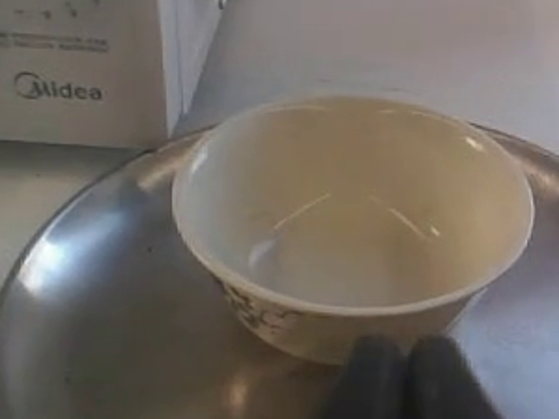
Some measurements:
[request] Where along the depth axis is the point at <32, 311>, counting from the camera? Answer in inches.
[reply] around 14.3 in
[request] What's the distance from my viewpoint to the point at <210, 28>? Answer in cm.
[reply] around 53.4 cm
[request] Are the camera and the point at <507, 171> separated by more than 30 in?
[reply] no
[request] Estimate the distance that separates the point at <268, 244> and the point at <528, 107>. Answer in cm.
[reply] around 20.5 cm
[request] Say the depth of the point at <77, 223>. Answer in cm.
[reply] around 40.2 cm
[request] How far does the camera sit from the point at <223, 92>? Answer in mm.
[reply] around 522 mm
